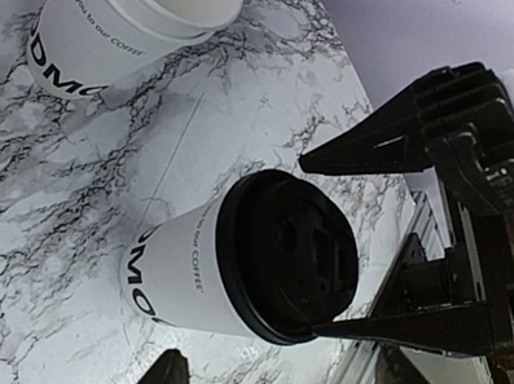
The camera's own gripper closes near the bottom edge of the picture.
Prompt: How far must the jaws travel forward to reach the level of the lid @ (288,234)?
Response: 10.1 cm

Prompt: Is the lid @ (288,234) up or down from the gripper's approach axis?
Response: down

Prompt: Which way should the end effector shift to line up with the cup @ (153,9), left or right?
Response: left

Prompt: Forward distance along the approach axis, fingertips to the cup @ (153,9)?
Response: 11.9 cm

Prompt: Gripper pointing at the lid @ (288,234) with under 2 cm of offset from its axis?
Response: no

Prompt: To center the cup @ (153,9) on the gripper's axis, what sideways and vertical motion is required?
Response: 5.4 cm left and 6.5 cm up

